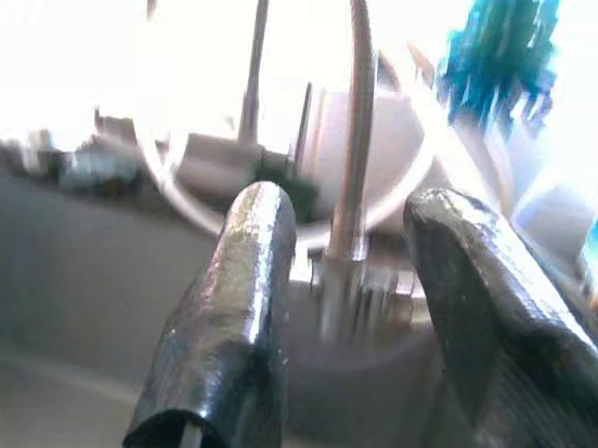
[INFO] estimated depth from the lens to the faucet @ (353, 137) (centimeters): 20.7
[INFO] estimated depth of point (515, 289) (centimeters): 6.0
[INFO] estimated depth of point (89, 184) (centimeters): 41.4
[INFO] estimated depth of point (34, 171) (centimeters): 42.5
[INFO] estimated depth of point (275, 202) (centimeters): 8.2
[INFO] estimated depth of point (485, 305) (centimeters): 6.4
